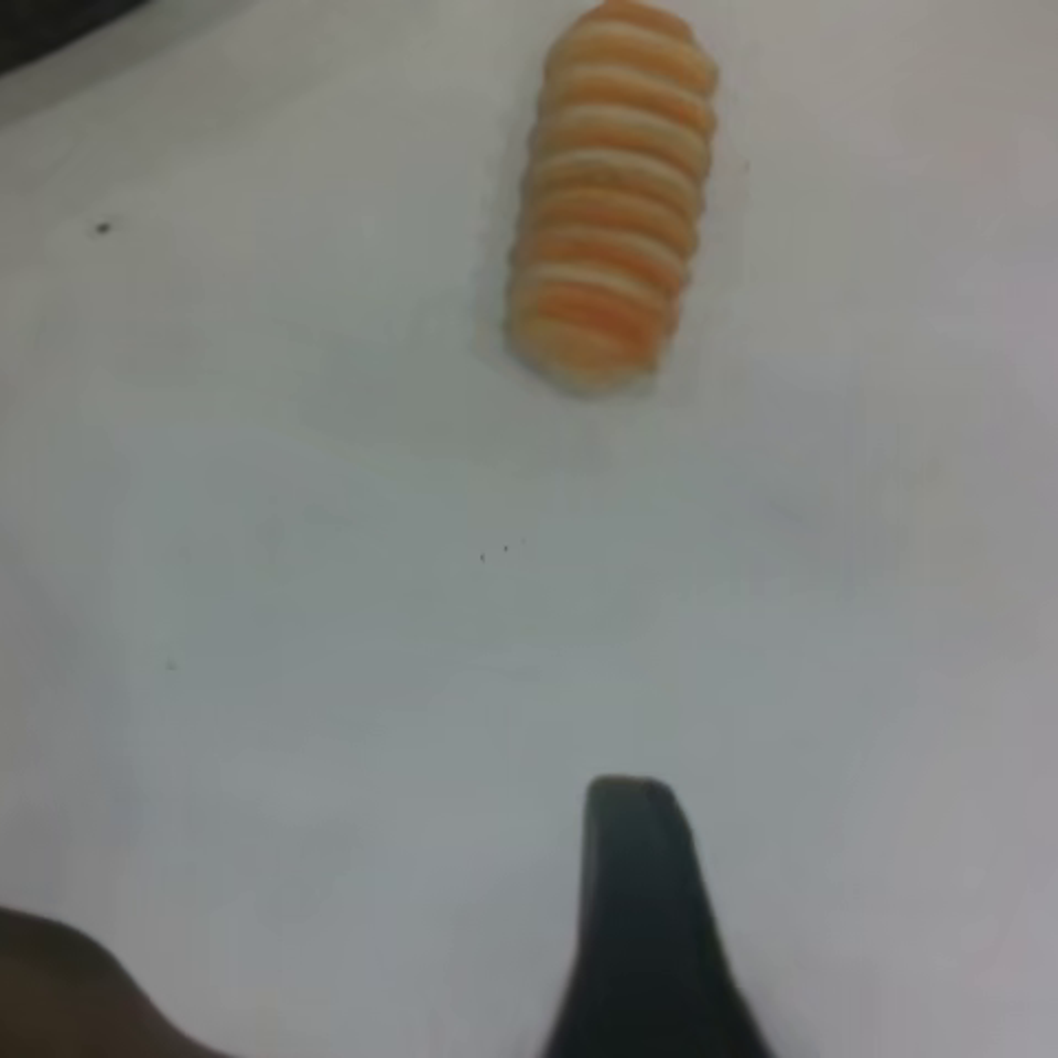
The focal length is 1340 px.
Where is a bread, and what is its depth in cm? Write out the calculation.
Position in the image: (611, 195)
Opposite edges: (522, 181), (700, 211)
Span in the image = sqrt((700 - 522)**2 + (211 - 181)**2) = 181 px
Actual span ~ 6.3 cm
Depth = focal length * actual span / span in the image = 1340 * 6.3 / 181 = 46.6 cm
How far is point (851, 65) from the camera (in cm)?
52.1
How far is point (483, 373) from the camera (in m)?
0.484
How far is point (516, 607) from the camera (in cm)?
45.5
